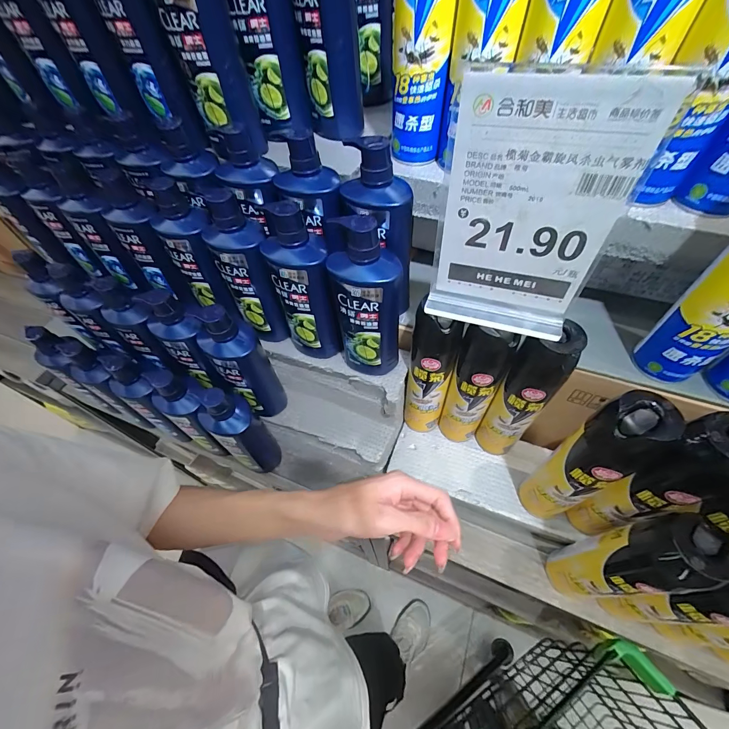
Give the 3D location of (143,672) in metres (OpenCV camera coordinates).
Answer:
(-0.146, 0.204, 0.224)

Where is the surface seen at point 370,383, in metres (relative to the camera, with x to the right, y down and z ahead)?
(0.009, 0.028, 0.508)

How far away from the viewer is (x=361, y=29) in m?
0.454

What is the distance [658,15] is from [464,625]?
4.437 ft

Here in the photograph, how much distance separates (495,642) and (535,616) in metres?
0.337

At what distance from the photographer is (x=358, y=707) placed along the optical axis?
1.486 feet

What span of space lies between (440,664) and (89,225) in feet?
4.449

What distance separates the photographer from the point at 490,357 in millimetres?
420

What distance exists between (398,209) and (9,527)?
41.0 cm

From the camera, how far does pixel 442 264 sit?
0.369 m

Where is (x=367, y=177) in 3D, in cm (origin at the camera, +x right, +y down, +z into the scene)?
(0.4, -20.6, 37.3)

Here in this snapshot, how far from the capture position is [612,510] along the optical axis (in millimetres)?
426

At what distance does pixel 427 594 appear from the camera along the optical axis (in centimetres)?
113.0

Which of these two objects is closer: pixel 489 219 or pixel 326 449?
pixel 489 219

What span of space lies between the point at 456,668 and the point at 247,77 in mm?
1440

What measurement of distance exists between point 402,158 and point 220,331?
32.4 cm

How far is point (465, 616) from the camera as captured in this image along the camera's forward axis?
1078 millimetres

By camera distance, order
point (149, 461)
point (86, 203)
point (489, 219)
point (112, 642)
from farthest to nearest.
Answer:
point (86, 203) > point (149, 461) > point (489, 219) > point (112, 642)

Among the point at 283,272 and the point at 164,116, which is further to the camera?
the point at 164,116

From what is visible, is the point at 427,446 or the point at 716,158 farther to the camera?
the point at 427,446

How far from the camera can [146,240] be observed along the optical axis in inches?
18.92

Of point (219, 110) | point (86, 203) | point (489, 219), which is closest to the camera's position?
point (489, 219)

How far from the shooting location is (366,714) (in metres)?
0.472
